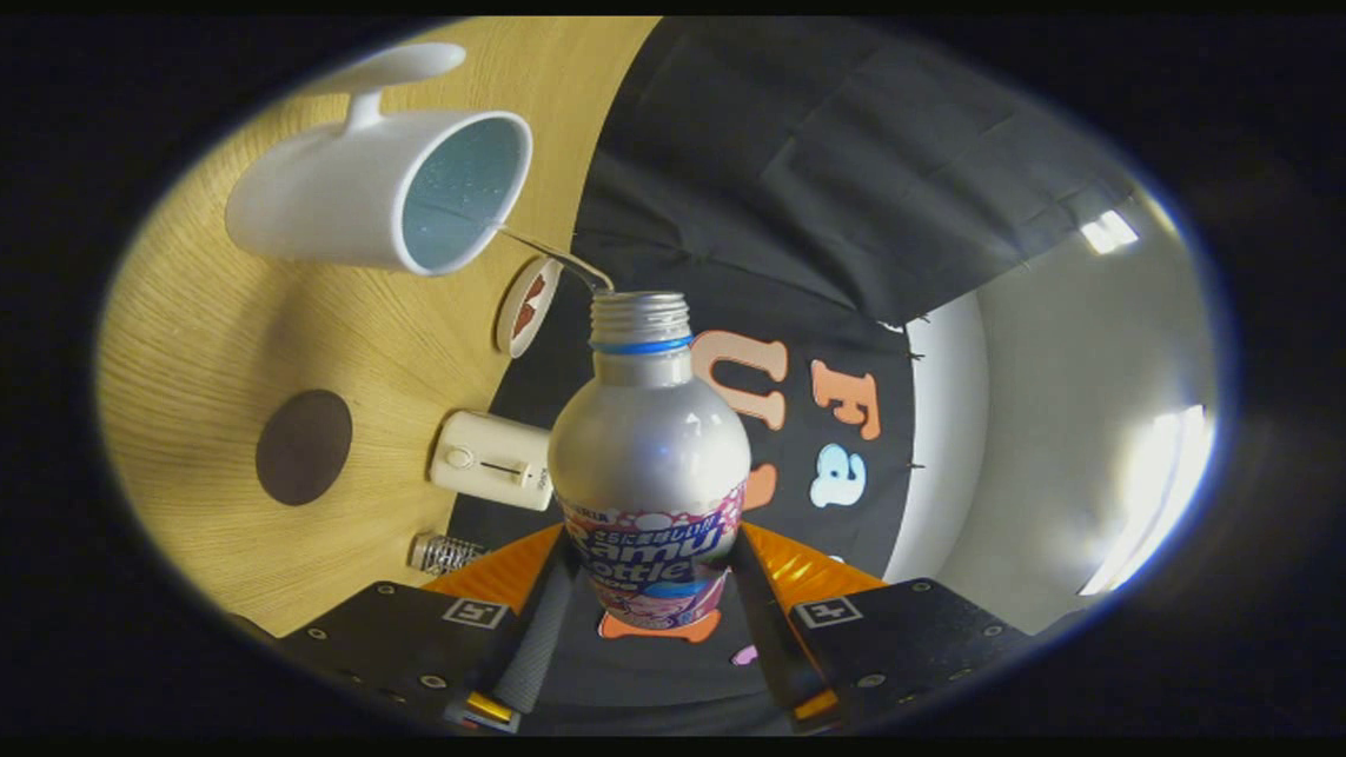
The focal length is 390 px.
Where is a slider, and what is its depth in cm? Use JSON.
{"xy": [521, 473], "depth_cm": 48.4}
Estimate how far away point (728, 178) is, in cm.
69.1
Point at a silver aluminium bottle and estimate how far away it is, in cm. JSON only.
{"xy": [648, 459], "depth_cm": 9.9}
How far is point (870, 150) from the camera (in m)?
0.53
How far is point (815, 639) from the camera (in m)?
0.06
